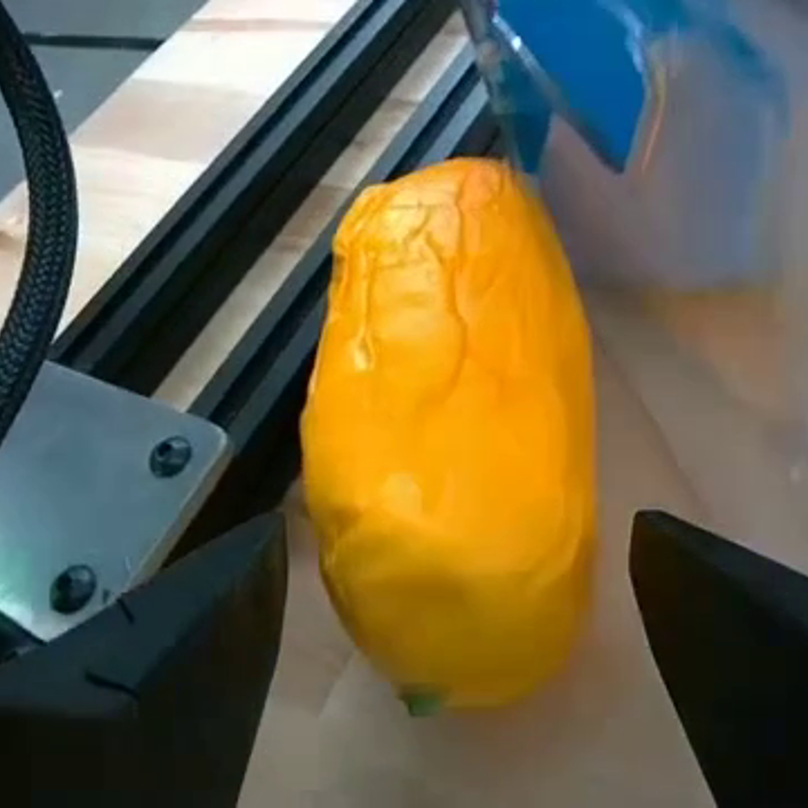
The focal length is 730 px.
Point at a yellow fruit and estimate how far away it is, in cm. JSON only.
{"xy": [447, 423], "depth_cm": 10.7}
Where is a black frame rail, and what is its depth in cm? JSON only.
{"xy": [124, 344], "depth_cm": 18.3}
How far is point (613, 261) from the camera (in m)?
0.18
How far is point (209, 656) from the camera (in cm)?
7.4
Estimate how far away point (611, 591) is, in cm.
13.3
